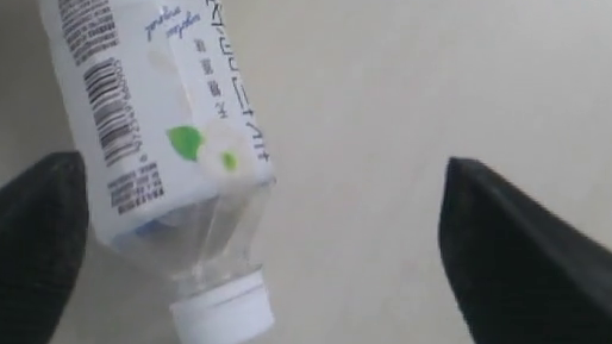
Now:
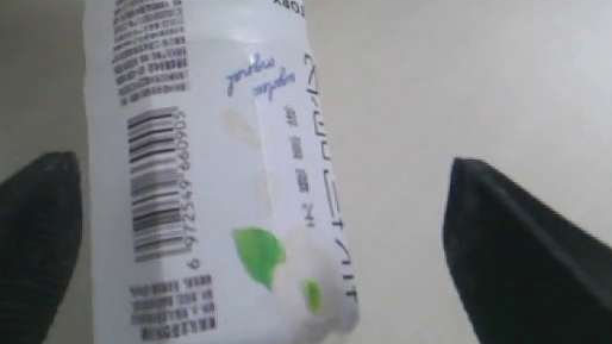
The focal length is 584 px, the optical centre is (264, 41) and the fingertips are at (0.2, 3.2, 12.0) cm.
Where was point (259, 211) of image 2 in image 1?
[183, 114]
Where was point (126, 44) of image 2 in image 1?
[70, 21]
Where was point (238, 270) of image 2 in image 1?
[173, 155]
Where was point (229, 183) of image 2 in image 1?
[158, 101]
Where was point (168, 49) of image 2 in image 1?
[99, 18]
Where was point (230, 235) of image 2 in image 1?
[164, 134]
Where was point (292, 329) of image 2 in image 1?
[216, 184]
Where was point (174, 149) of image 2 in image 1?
[117, 86]
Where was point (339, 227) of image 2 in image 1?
[250, 114]
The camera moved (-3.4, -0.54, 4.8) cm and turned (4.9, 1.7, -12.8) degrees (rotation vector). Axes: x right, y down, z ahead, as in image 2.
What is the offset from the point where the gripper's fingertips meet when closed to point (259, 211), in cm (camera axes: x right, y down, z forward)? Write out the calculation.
In image 1: (183, 114)
Lens distortion: small
With the camera's turn undone = (183, 114) rotated by (-4.9, -1.7, 12.8) degrees = (144, 143)
Disparity in x = 144 − 259 = -115 px
Pixels from centre = 144 − 264 = -120 px
Depth = (focal length × move right − pixels from centre × move ahead) / disparity = (584 × (-3.4) − (-120) × 4.8) / (-115) = (-1985.6 − (-576)) / (-115) = -1409.6 / (-115) = 12.3 cm
Right of the camera = (x − centre x) × depth / focal length = (259 − 264) × 12.3 / 584 = -0.1 cm
Down from the camera = (y − centre y) × depth / focal length = (211 − 41) × 12.3 / 584 = 3.6 cm
Offset = (right, down, depth) − fingertips = (-0.1, 3.6, 12.3) − (0.2, 3.2, 12.0) = (-0.3, 0.4, 0.3) cm
Would closing now pinch that exact spot? yes
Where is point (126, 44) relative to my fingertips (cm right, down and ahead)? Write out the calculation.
In image 1: (70, 21)
Lens distortion: small
With the camera's turn undone = (70, 21) rotated by (-4.9, -1.7, 12.8) degrees = (55, 26)
Disparity in x = 55 − 126 = -71 px
Pixels from centre = 55 − 264 = -209 px
Depth = (focal length × move right − pixels from centre × move ahead) / disparity = (584 × (-3.4) − (-209) × 4.8) / (-71) = (-1985.6 − (-1003.2)) / (-71) = -982.4 / (-71) = 13.8 cm
Right of the camera = (x − centre x) × depth / focal length = (126 − 264) × 13.8 / 584 = -3.3 cm
Down from the camera = (y − centre y) × depth / focal length = (44 − 41) × 13.8 / 584 = 0.1 cm
Offset = (right, down, depth) − fingertips = (-3.3, 0.1, 13.8) − (0.2, 3.2, 12.0) = (-3.5, -3.1, 1.8) cm
Would closing now pinch that exact spot? no
